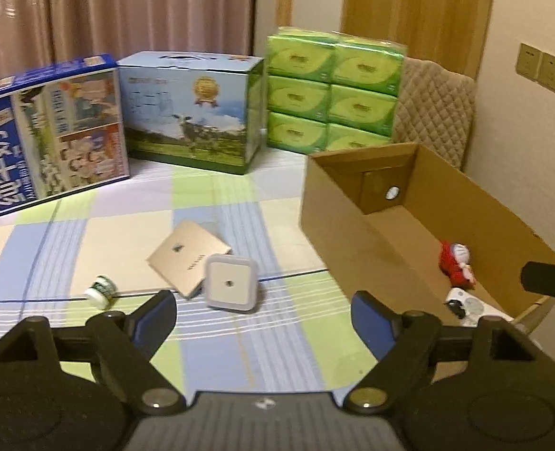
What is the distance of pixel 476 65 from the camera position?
2.862 ft

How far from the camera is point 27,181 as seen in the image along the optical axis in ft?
1.629

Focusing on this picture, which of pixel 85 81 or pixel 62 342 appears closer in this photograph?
pixel 62 342

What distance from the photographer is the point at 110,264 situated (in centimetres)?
45.7

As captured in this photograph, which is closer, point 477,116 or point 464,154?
point 477,116

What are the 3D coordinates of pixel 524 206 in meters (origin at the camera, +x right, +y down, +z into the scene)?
(0.705, -0.044, 0.831)

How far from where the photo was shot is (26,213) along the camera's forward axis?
51.2 centimetres

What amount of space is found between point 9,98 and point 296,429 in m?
0.585

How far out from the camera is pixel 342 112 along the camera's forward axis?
649 millimetres

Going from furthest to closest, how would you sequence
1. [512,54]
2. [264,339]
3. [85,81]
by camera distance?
[512,54] → [85,81] → [264,339]

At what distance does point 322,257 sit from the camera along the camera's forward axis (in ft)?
1.629

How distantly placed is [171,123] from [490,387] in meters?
0.643

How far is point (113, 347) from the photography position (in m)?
0.076

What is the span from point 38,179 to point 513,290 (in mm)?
767

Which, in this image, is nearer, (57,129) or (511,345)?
(511,345)

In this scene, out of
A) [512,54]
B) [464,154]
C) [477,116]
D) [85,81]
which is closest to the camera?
[85,81]

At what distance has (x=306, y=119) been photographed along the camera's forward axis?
684 millimetres

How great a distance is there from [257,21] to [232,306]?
1.303 meters

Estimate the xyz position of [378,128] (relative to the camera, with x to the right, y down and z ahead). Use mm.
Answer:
(195, -183, 640)

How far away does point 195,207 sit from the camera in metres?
0.573

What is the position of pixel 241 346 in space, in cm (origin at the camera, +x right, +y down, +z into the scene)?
(-4.0, 13.7, 38.3)

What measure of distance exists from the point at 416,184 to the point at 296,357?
0.361 m

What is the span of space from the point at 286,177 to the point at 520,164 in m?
0.695
